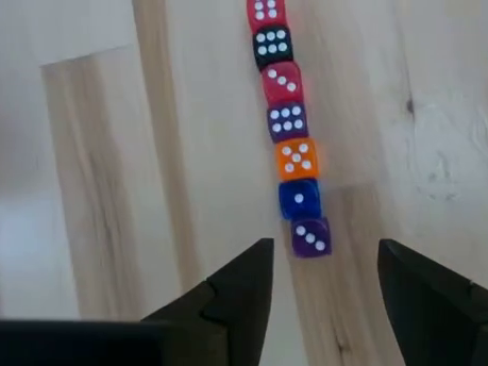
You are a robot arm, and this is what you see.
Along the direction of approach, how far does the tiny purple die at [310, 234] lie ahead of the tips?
Close to 9 millimeters.
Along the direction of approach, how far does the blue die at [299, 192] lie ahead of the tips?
Close to 16 millimeters.
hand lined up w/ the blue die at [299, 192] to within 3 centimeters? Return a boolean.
true
